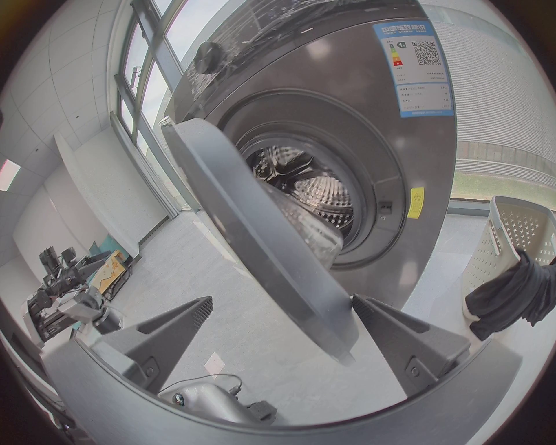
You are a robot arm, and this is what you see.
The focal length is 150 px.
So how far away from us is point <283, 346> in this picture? 487 millimeters
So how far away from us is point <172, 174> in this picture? 2038 millimeters
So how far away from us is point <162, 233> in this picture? 2466 millimeters
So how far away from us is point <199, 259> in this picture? 1242 millimeters
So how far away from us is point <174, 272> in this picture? 1244 millimeters
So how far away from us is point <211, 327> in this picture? 660 millimeters
